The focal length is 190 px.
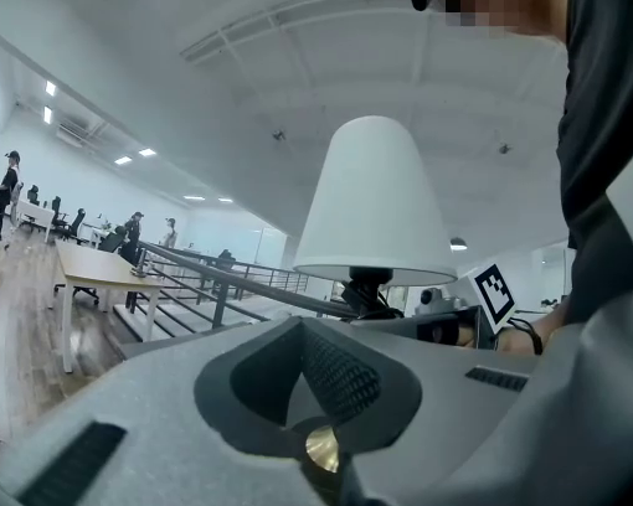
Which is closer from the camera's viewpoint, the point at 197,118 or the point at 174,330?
the point at 174,330

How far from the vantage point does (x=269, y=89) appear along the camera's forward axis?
222.6cm

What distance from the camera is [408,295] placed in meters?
7.190

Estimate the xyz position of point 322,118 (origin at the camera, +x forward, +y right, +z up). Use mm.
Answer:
(2766, 138, 2329)

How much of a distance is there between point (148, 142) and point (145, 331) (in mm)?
2242

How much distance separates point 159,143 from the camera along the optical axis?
1716 mm

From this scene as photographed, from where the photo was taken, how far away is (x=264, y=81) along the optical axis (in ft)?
6.778

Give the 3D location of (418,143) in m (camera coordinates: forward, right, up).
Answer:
(2.901, 1.938, 1.955)

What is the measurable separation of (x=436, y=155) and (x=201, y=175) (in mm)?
4347

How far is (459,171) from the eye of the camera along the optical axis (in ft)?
10.788

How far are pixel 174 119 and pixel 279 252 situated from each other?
4881mm

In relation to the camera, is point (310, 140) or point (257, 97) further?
point (310, 140)

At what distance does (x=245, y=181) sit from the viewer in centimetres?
346.3

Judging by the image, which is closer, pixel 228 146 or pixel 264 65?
pixel 264 65

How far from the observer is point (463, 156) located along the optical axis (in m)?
2.872

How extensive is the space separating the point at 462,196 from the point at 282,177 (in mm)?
4648

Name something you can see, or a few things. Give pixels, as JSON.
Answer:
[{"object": "lamp", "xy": [374, 202]}]

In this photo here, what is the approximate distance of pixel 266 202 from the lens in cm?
432.7
